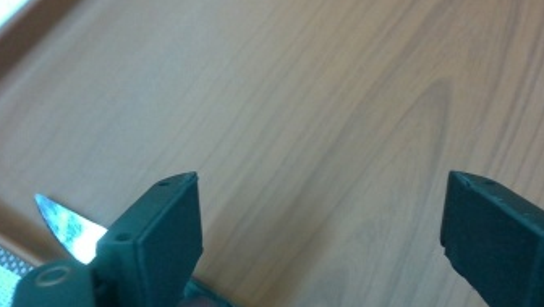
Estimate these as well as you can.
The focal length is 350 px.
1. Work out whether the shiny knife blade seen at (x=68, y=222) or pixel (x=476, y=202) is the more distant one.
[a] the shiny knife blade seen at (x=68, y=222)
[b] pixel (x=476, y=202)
[a]
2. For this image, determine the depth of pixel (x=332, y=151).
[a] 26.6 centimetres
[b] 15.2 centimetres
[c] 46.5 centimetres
[b]
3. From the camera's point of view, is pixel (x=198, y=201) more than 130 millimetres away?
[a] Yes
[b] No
[b]
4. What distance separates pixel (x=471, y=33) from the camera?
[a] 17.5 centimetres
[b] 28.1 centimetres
[a]
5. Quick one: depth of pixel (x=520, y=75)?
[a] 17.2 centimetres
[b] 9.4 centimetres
[a]
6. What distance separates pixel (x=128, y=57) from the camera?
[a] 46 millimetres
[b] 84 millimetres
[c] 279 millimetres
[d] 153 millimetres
[d]
